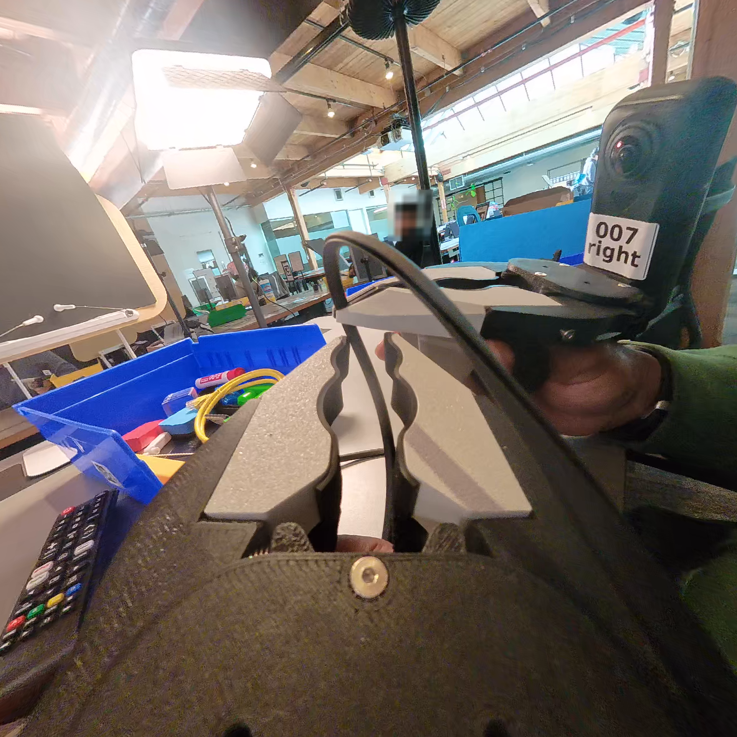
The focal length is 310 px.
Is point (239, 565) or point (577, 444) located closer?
point (239, 565)

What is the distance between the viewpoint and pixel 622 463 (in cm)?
20.3

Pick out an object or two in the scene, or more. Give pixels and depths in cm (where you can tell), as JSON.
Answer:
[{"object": "blue bin", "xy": [131, 382], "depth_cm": 42.8}, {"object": "black remote control", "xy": [52, 566], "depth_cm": 21.3}, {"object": "yellow cable", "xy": [223, 395]}, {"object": "thin black cable", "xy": [375, 382]}]

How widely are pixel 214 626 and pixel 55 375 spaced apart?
2.451m

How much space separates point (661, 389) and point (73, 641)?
361mm

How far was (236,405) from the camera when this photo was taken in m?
0.396

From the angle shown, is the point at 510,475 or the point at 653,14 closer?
the point at 510,475

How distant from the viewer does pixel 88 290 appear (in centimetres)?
51.8

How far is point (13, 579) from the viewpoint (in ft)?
0.794

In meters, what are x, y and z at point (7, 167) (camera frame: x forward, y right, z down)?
(0.497, -0.580, -0.324)

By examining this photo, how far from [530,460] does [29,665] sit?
260 mm

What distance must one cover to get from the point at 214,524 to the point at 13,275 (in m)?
0.670

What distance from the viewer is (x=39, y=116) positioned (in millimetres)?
3332

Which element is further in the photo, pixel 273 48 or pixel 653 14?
pixel 653 14

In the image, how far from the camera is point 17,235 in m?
0.479

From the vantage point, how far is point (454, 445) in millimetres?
78

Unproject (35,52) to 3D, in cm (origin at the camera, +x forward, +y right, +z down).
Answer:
(286.4, -308.0, -292.8)

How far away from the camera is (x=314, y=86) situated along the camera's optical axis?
426.0 centimetres
